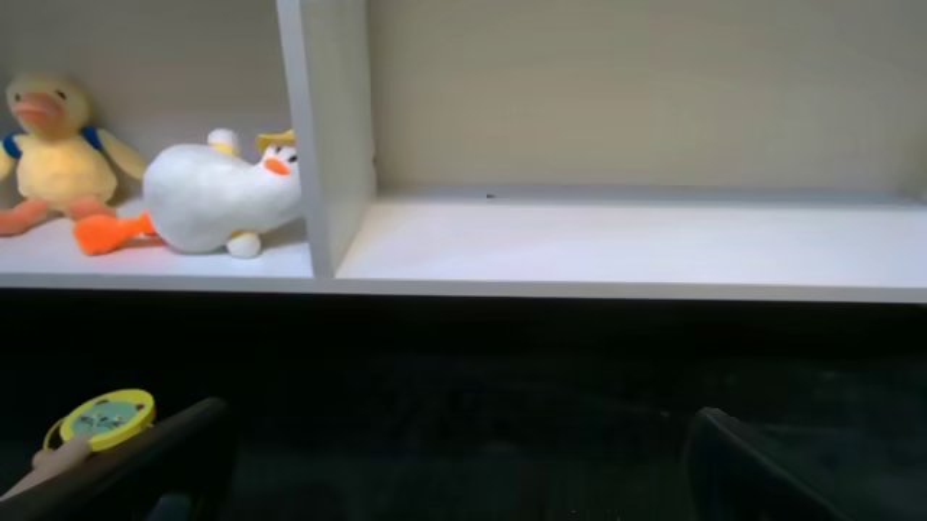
(1) Which is horizontally closer to the image's right edge, the yellow duck plush near [65, 175] or the white duck plush near [220, 200]?
Solution: The white duck plush.
(2) Which side of the yellow duck plush near [65, 175] is the inner side, facing the white duck plush near [220, 200], in the image, right or left?
Solution: Right.
